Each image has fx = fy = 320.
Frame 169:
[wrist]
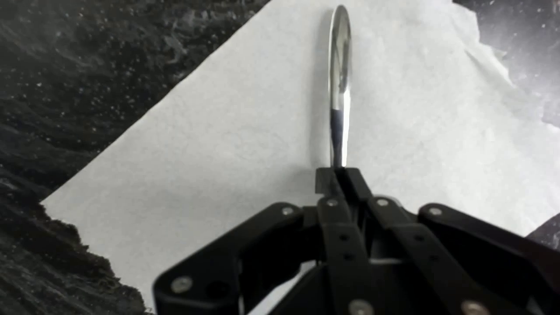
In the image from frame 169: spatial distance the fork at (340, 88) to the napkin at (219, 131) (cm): 7
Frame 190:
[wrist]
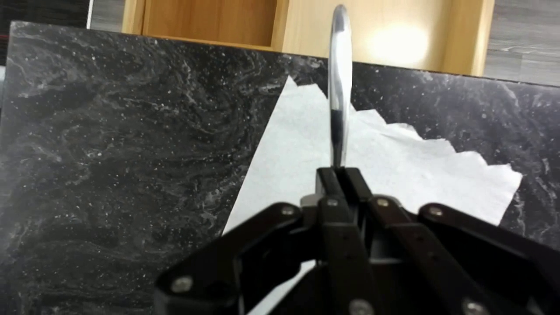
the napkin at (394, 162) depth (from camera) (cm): 26
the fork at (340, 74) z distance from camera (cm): 17
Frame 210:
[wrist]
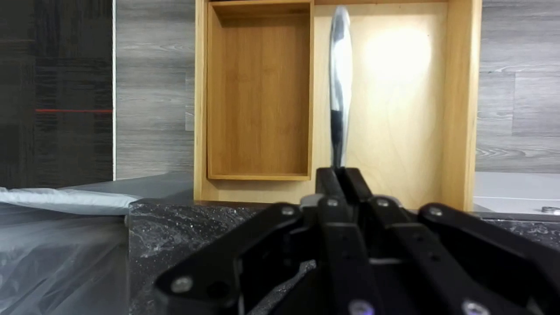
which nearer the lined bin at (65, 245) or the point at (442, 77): point at (442, 77)
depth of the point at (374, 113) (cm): 51
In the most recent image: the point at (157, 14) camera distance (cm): 128
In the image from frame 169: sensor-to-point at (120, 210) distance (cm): 18
